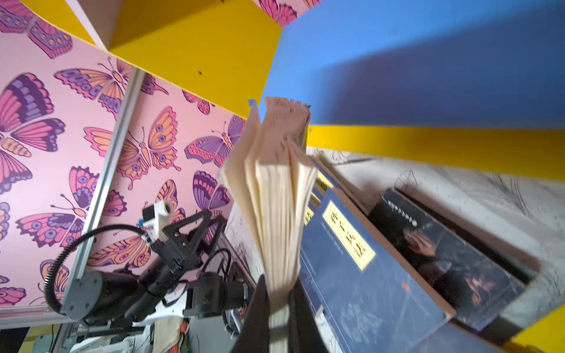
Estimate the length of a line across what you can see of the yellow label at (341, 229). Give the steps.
True size ~ 9.0 cm
Edges: (325, 210), (369, 262)
Size in the image = sqrt((369 - 325)**2 + (262 - 210)**2) = 68 px
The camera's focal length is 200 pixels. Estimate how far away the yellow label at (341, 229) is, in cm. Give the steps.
Distance from the camera = focal length * true size / size in the image = 200 * 9.0 / 68 = 26.5 cm
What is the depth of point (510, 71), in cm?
13.0
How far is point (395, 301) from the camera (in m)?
0.215
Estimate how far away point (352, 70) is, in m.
0.238
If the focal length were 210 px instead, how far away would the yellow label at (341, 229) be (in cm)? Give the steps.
Distance from the camera = focal length * true size / size in the image = 210 * 9.0 / 68 = 27.8 cm
